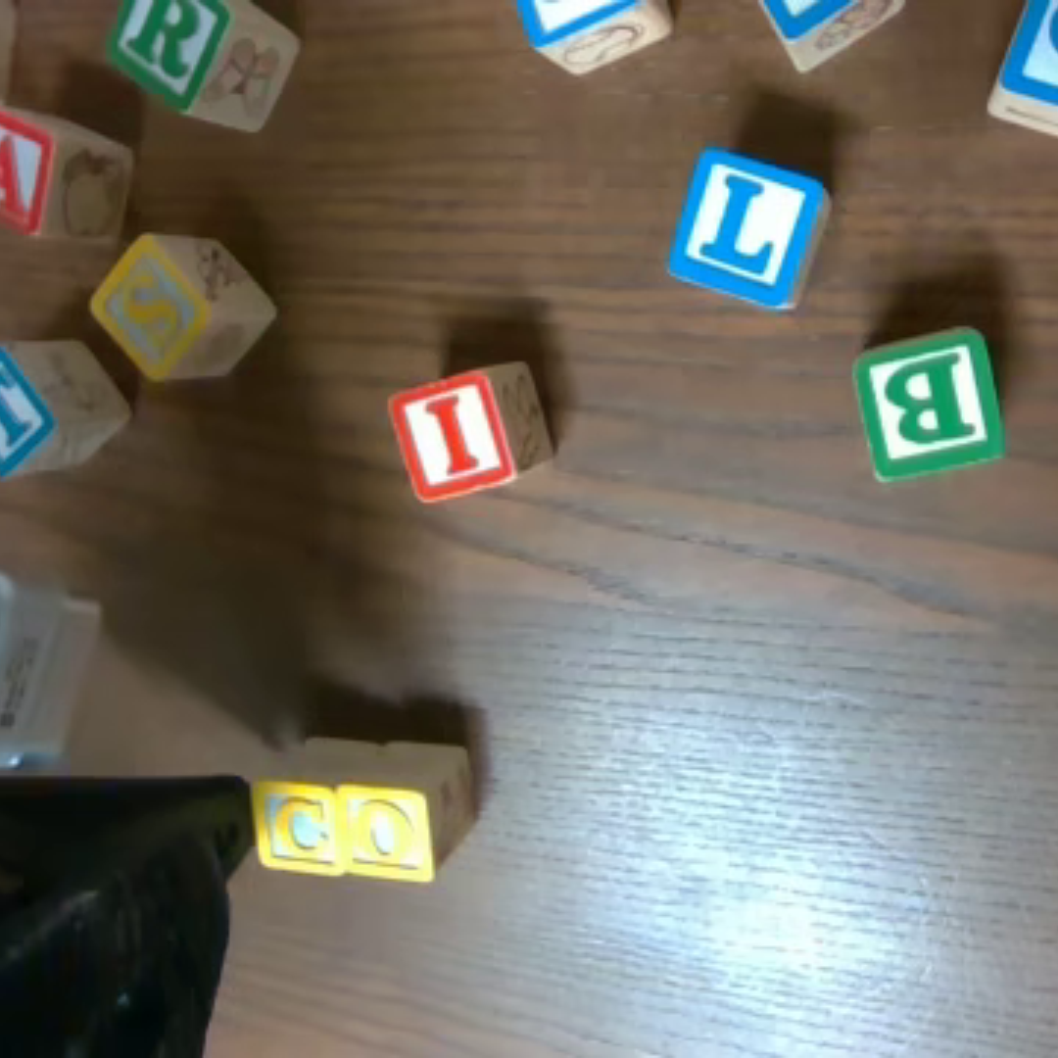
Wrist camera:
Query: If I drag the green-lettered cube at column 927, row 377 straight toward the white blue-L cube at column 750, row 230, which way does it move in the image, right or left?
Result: left
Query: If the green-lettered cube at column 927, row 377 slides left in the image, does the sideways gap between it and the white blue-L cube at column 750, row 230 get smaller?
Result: yes
